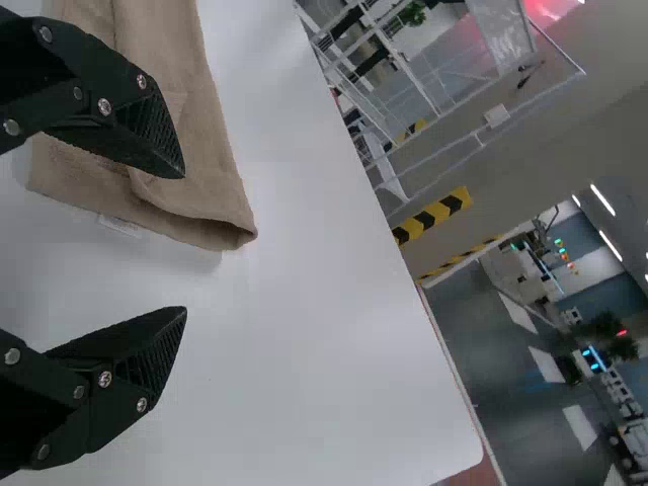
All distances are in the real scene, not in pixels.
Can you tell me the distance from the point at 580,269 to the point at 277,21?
11.855 m

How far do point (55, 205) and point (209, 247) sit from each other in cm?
10.9

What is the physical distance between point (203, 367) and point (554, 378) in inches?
292.42

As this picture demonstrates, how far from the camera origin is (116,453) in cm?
19.1

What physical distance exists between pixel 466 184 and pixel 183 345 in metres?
2.339

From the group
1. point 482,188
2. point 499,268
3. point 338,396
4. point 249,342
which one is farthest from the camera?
point 499,268

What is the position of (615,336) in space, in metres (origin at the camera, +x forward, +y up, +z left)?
(11.519, -2.810, -8.352)

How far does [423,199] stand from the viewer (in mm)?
2507

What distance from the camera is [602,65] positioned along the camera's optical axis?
81.35 inches

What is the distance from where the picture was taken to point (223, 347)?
27.8 cm

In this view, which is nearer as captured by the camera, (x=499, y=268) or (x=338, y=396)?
(x=338, y=396)

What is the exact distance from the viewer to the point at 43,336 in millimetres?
194

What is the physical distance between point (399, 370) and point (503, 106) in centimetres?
230.6

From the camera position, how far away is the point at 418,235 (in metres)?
2.532

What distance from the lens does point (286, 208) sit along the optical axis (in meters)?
0.459

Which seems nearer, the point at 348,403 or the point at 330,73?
the point at 348,403

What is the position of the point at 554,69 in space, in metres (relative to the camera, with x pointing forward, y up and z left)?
(2.209, 0.961, -1.262)

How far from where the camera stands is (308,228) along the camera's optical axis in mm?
473

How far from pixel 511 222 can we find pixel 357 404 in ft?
9.014

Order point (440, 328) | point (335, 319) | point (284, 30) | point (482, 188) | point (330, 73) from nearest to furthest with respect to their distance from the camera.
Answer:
point (335, 319) → point (284, 30) → point (330, 73) → point (482, 188) → point (440, 328)

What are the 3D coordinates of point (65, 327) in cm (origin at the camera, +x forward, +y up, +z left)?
(20.4, -4.5, 13.6)

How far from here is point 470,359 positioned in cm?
342.2

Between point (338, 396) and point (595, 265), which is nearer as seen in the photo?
point (338, 396)
